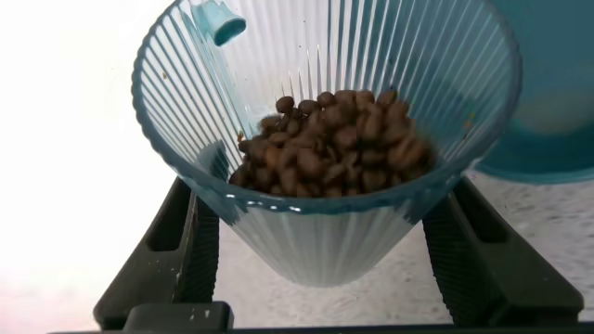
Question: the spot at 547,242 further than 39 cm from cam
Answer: no

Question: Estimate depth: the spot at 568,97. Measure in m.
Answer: 0.192 m

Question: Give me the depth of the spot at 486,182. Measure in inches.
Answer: 9.2 in

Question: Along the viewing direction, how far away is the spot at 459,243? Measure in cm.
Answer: 8.4 cm

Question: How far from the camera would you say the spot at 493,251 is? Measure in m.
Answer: 0.075 m

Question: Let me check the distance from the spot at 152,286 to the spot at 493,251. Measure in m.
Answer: 0.084 m

